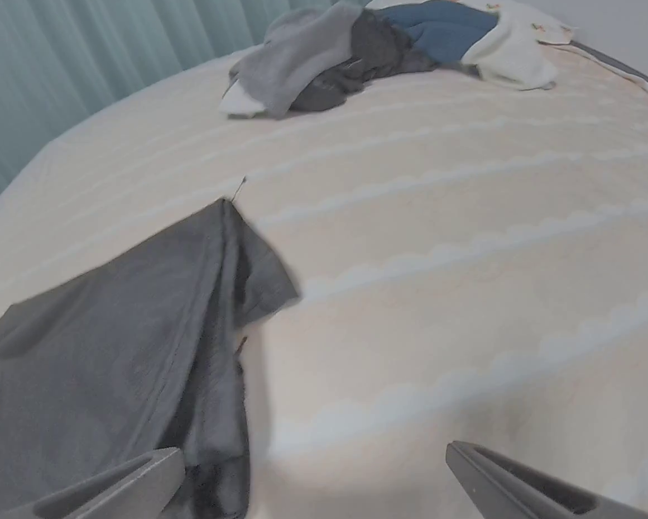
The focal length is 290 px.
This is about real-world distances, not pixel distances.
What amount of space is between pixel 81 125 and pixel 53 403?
1.41 m

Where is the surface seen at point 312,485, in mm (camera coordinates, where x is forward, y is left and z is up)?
(98, 4, -92)

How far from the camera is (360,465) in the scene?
0.331ft

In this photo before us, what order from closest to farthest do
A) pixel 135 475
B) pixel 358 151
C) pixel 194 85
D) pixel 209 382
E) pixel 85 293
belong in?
pixel 135 475, pixel 209 382, pixel 85 293, pixel 358 151, pixel 194 85

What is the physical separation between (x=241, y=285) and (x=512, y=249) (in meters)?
0.17

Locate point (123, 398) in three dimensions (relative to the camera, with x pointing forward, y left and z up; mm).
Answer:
(114, 100, -66)

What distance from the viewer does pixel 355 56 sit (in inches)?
14.82

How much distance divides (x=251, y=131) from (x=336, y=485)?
36.7cm

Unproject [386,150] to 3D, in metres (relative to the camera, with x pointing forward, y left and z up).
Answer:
(0.261, -0.057, 0.100)

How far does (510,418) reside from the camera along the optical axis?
0.10 meters

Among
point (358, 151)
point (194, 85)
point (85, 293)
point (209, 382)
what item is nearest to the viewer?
point (209, 382)

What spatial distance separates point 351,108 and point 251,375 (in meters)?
0.33

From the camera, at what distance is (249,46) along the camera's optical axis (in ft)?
4.15

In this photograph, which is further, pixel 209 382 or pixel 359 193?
pixel 359 193

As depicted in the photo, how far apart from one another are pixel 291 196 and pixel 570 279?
0.20m

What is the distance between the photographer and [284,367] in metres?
0.14

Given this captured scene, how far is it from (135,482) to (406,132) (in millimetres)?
323

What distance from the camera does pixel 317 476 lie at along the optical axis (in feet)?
0.33

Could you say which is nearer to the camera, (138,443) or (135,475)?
(135,475)

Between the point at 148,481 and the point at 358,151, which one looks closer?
the point at 148,481

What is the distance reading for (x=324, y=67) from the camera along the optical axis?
1.103ft

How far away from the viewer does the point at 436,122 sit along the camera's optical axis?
29.1cm

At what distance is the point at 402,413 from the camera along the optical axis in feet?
0.37
